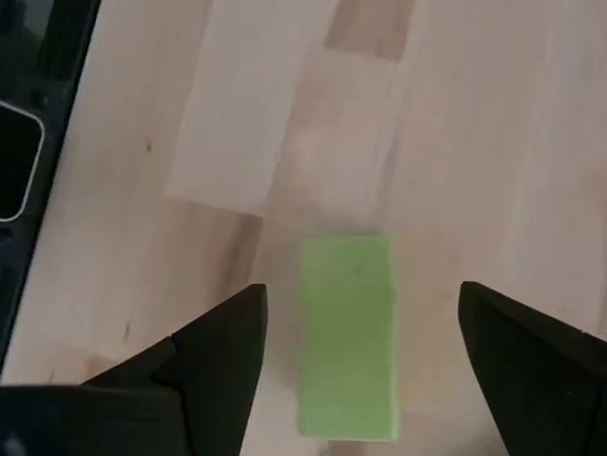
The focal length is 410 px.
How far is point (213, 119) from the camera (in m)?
0.16
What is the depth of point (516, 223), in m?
0.14
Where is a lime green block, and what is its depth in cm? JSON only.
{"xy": [350, 409], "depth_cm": 12.0}
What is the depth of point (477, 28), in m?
0.15
